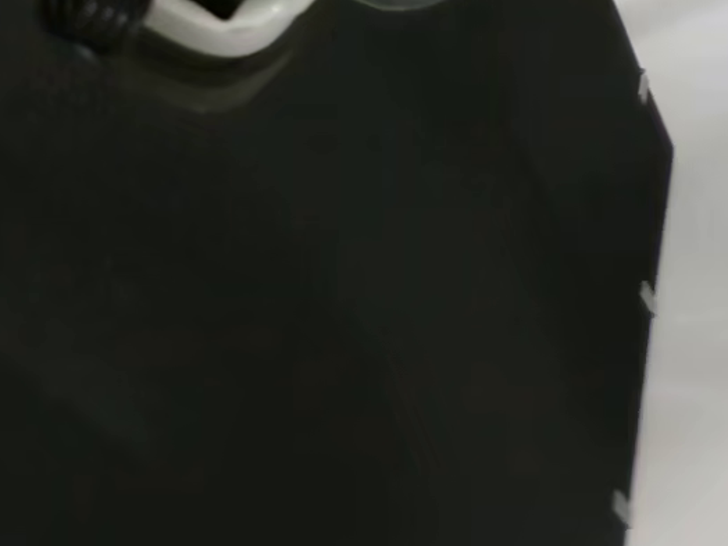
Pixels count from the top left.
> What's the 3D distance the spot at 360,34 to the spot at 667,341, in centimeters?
Estimated: 54.4 cm.
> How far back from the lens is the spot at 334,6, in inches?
Roughly 20.7 in from the viewpoint.
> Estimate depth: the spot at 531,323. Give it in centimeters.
Looks like 70.1 cm.
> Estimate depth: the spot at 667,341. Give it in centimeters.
91.3 cm from the camera.
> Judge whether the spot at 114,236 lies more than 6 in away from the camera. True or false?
true
